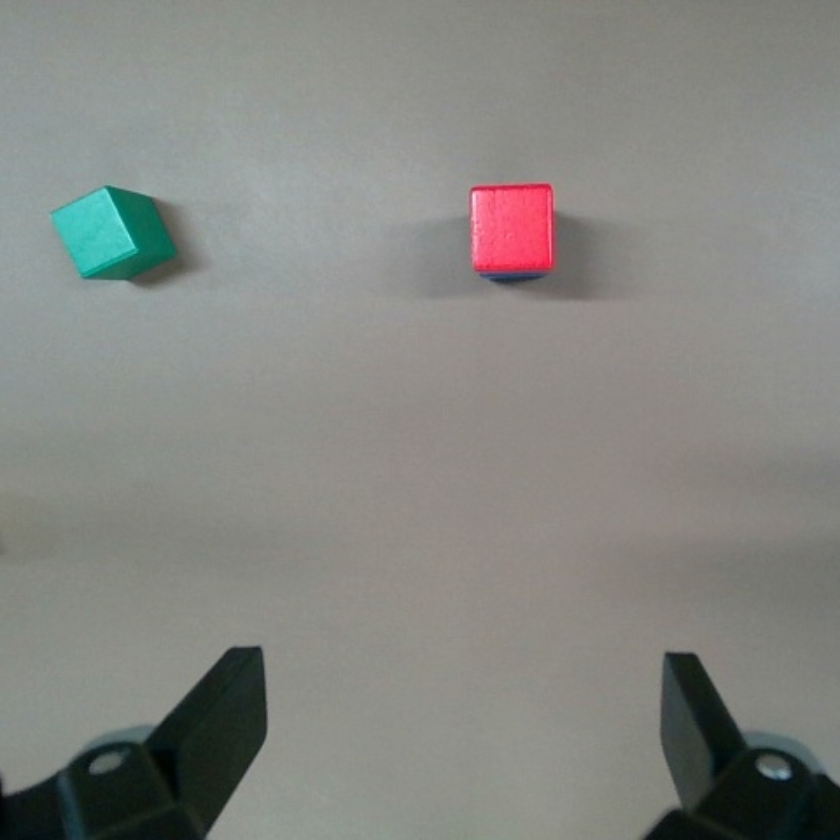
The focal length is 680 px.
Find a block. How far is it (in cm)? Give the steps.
Position in the image: (112, 231)
Endpoints: (70, 256), (156, 213)
Apparent size = √((156 − 70)² + (256 − 213)²) = 96 px
Real size ≈ 6.6 cm
Distance = focal length × real size ÷ apparent size = 680 × 6.6 ÷ 96 = 46.8 cm
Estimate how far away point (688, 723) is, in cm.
12.5
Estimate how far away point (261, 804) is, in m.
0.603
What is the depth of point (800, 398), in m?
0.510
